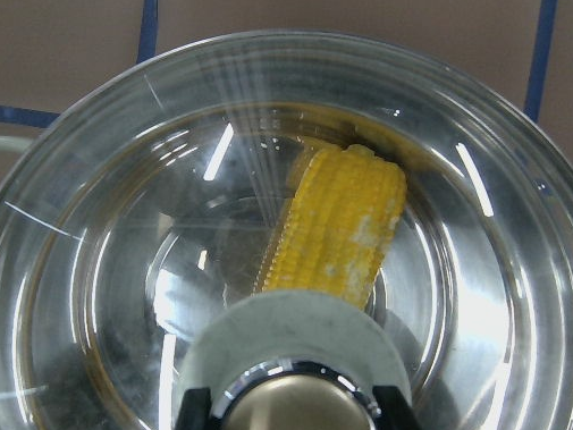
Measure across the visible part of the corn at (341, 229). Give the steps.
Real size ≈ 5.2 cm
Edge pixels: (287, 208), (388, 248)
Size in pixels = √((388 − 287)² + (248 − 208)²) = 109 px
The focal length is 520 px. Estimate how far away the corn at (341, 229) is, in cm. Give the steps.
Distance = focal length × real size ÷ size in pixels = 520 × 5.2 ÷ 109 = 24.8 cm
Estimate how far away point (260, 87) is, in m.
0.207
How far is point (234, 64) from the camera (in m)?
0.198
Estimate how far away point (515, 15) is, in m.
0.321
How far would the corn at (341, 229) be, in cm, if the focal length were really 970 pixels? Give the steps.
Distance = focal length × real size ÷ size in pixels = 970 × 5.2 ÷ 109 = 46.3 cm
